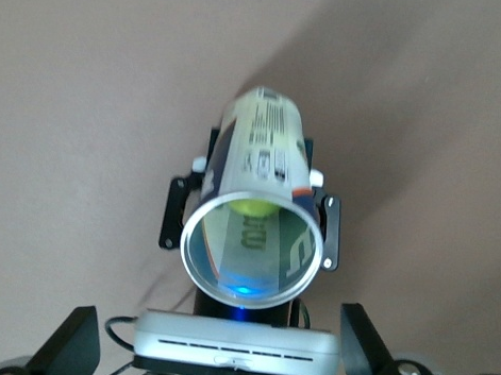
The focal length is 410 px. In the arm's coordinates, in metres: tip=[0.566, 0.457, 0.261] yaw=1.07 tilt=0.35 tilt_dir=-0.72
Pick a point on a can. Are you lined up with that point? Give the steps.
Can: pixel (250, 237)
Spot straight below the gripper: (254, 104)
Offset right in the picture: about 0.005 m
Offset up in the picture: about -0.047 m
Picture right, in the arm's axes = (cos(yaw), sin(yaw)) = (cos(1.07), sin(1.07)) = (0.480, 0.877)
Picture up, in the arm's axes = (-sin(yaw), cos(yaw)) = (-0.877, 0.480)
Move = offset right * picture right + offset up * picture up = 0.005 * (0.480, 0.877) + (-0.047) * (-0.877, 0.480) = (0.044, -0.018) m
Goal = tip + move = (0.566, 0.457) + (0.044, -0.018) = (0.610, 0.439) m
Length of the move = sqrt(0.044^2 + (-0.018)^2) = 0.048 m
Lined up (within 0.02 m)? 0.048 >= 0.02, so no
